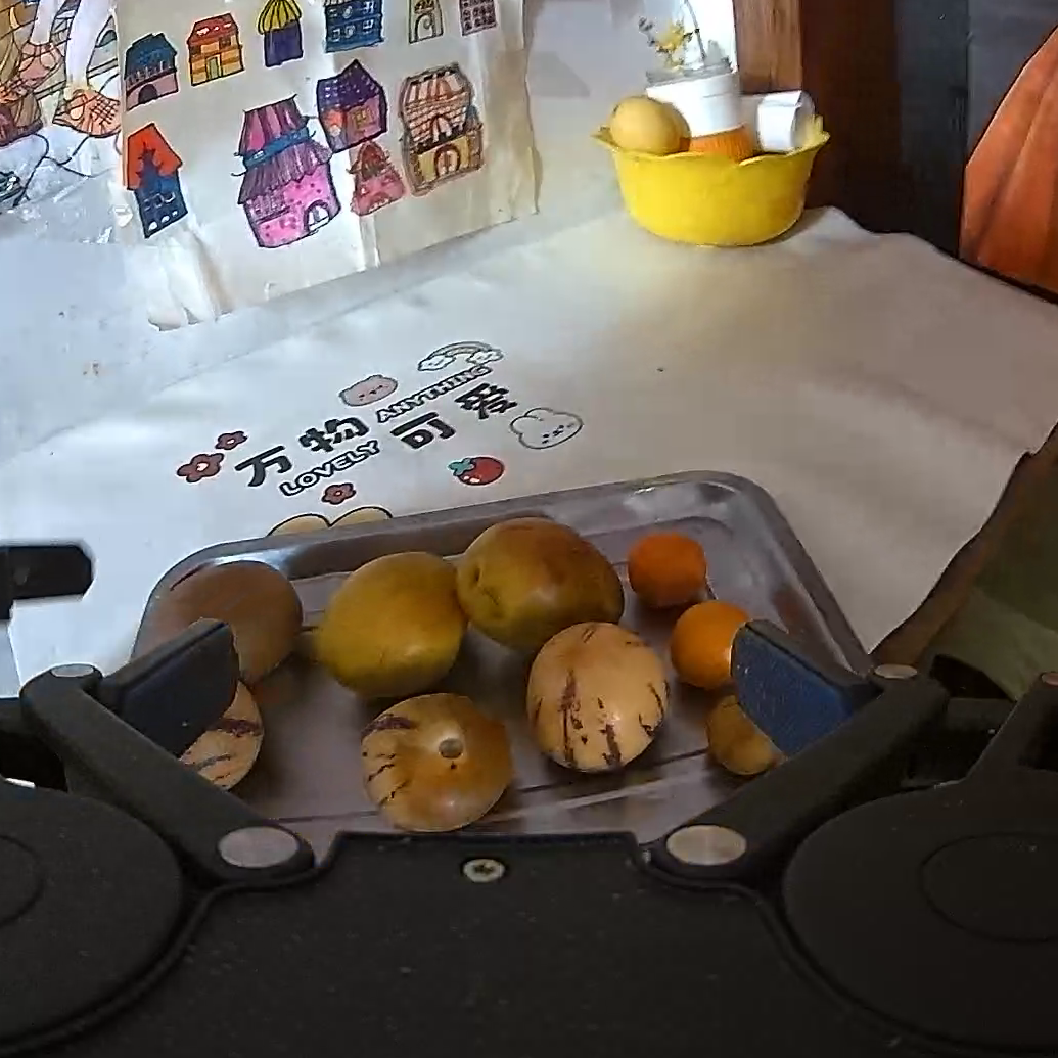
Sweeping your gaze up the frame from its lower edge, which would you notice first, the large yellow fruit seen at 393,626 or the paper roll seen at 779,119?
the large yellow fruit
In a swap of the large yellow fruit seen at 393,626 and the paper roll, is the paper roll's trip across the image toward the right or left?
left
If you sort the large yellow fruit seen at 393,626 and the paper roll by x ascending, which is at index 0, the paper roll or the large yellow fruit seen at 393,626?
the large yellow fruit
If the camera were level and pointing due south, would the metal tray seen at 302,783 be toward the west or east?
east
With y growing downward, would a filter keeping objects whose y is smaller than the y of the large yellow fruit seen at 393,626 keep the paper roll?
yes
